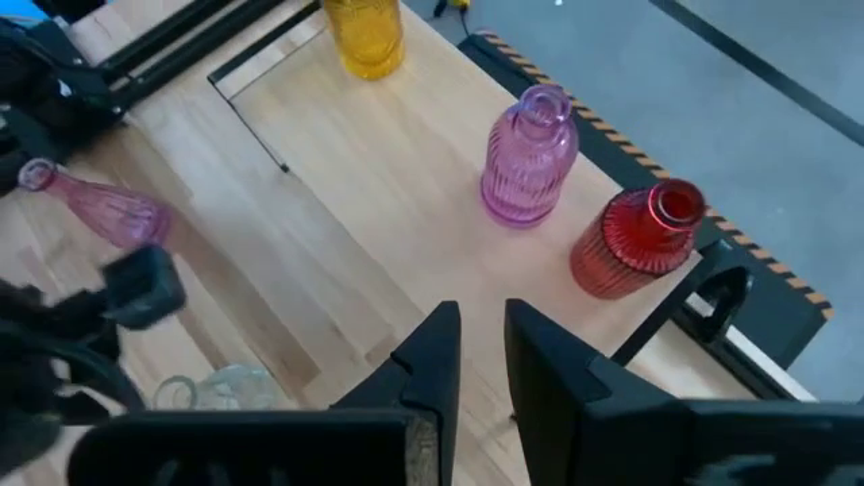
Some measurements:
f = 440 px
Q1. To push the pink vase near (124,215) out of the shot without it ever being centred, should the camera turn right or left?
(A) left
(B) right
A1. (B)

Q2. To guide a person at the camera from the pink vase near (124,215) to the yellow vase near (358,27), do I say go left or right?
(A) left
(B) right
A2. (B)

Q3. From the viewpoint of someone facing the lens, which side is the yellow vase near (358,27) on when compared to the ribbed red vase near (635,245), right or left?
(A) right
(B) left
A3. (A)

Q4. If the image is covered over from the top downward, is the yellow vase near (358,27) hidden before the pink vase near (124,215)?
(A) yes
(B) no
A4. (A)

